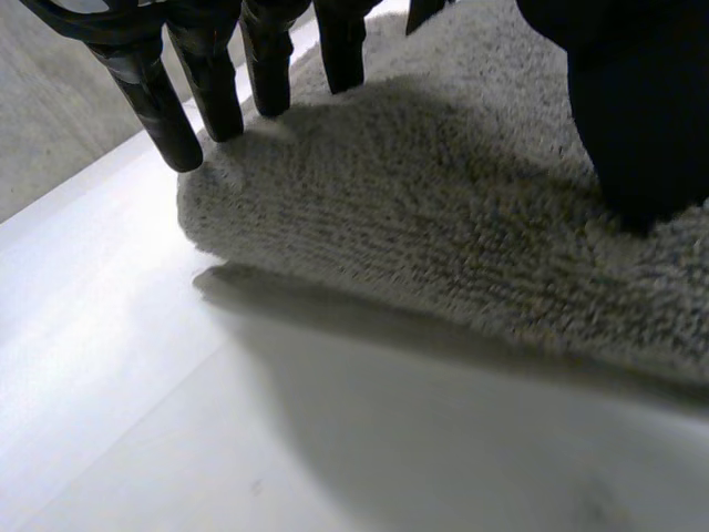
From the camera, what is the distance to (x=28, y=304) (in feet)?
0.903

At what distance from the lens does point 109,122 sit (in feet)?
1.901

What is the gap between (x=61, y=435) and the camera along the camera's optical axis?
0.166 metres

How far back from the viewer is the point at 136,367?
0.182m

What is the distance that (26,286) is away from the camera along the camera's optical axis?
11.91 inches

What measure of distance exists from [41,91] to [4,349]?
436mm

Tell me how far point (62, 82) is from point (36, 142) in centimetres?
8.2

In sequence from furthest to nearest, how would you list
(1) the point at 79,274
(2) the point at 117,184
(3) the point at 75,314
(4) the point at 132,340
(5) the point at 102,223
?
(2) the point at 117,184, (5) the point at 102,223, (1) the point at 79,274, (3) the point at 75,314, (4) the point at 132,340

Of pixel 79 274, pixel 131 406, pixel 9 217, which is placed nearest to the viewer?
pixel 131 406

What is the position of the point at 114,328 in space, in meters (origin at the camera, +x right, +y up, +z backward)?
(-0.117, -0.028, -0.209)

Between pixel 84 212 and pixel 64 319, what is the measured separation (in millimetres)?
190

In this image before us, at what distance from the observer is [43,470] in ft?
0.509

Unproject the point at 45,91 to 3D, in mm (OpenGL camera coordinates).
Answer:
(-381, 220, -530)

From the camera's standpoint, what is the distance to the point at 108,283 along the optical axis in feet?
0.820

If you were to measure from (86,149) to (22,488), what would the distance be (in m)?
0.539

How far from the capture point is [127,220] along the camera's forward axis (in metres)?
0.319

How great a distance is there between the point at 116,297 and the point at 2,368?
0.066 metres

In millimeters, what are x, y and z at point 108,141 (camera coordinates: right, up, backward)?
(-335, 174, -584)

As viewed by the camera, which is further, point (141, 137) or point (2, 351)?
point (141, 137)

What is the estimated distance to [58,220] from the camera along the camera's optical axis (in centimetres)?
41.0

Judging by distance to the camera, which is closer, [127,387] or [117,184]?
[127,387]

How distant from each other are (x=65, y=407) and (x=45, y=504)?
4.3 cm
